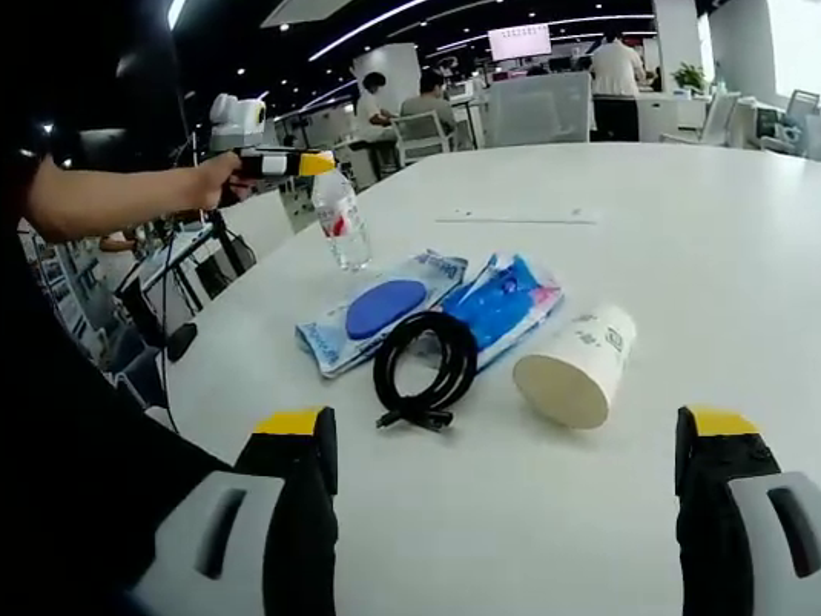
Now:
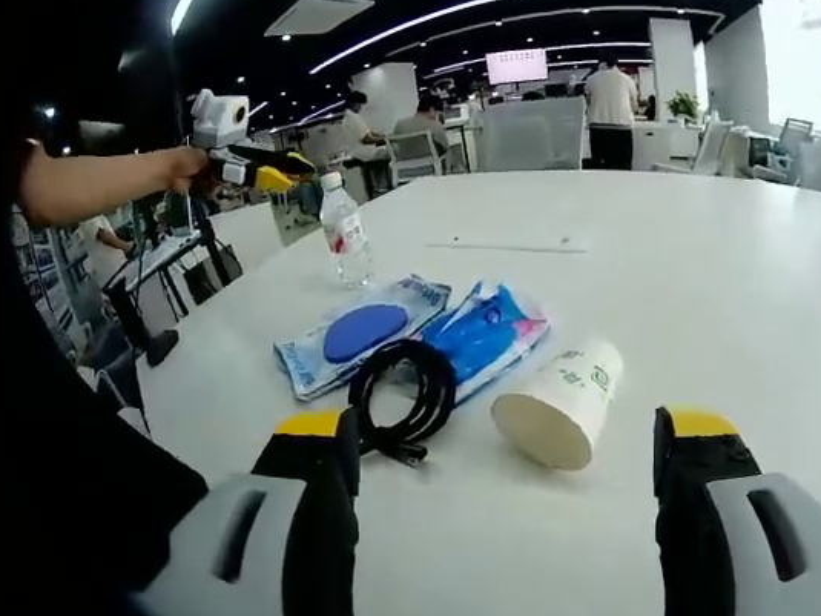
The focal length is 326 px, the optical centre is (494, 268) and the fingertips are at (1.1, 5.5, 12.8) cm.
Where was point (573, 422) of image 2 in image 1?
[590, 381]
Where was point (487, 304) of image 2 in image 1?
[503, 275]
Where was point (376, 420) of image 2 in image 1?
[402, 390]
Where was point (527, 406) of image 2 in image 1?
[546, 368]
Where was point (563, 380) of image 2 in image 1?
[580, 341]
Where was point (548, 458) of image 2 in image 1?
[567, 419]
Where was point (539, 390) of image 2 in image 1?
[558, 352]
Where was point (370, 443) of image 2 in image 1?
[397, 412]
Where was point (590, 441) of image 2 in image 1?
[606, 399]
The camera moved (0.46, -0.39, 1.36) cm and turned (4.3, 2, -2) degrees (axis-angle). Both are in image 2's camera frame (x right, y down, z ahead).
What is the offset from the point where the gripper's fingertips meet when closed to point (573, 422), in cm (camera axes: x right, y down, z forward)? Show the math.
Same point in image 1: (590, 381)
Lens distortion: too large to triangulate
Estimated depth ≈ 16.3 cm
Right of the camera ≈ 4.3 cm
Down from the camera ≈ 8.5 cm
From the fingertips = (right, down, depth) - fingertips = (4.3, 8.5, 16.3) - (1.1, 5.5, 12.8) = (3.2, 3.0, 3.5) cm
Between the fingers? no
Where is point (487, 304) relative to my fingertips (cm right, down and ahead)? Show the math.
Same point in image 1: (503, 275)
Lens distortion: small
With the camera's turn undone = (503, 275) rotated by (-4.3, -2, 2) degrees = (491, 300)
Shift in x = 491 - 487 = 4 px, too small to triangulate
Estimated depth ≈ 34.2 cm
Right of the camera = (x - centre x) × depth / focal length = (487 - 494) × 34.2 / 326 = -0.7 cm
Down from the camera = (y - centre y) × depth / focal length = (304 - 268) × 34.2 / 326 = 3.8 cm
From the fingertips = (right, down, depth) - fingertips = (-0.7, 3.8, 34.2) - (1.1, 5.5, 12.8) = (-1.8, -1.7, 21.4) cm
Between the fingers? no
